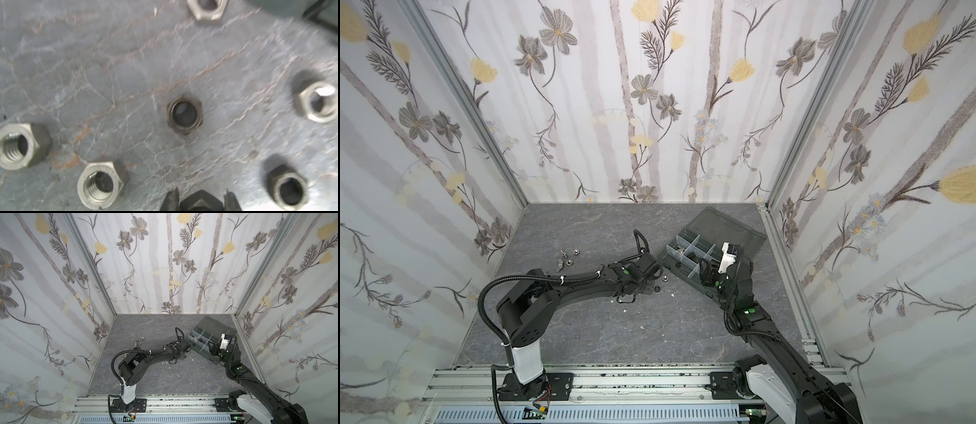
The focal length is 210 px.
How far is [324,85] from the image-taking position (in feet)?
0.355

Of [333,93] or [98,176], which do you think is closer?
[333,93]

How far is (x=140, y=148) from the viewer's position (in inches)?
5.36

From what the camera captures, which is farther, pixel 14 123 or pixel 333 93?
pixel 14 123

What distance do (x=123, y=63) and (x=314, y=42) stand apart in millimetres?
126

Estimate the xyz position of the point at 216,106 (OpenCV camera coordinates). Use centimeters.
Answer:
(3.1, 0.1, 12.9)

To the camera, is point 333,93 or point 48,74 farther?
point 48,74

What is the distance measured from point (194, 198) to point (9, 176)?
0.398 ft

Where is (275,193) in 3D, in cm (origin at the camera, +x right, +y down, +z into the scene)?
(6.1, 4.7, 11.4)

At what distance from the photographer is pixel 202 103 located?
0.428 feet

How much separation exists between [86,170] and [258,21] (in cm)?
13.5

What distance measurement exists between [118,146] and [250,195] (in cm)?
8.7

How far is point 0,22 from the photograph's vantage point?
0.486 ft

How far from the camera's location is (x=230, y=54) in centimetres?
12.7

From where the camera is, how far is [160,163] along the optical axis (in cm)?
13.5

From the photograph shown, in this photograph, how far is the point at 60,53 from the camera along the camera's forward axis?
14.3 cm

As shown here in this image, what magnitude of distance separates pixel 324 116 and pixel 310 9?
0.059m

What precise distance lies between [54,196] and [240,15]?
158 millimetres

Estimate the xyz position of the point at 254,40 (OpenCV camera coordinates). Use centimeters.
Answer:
(5.6, -4.0, 12.5)

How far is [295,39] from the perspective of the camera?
0.121m

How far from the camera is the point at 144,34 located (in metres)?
0.135
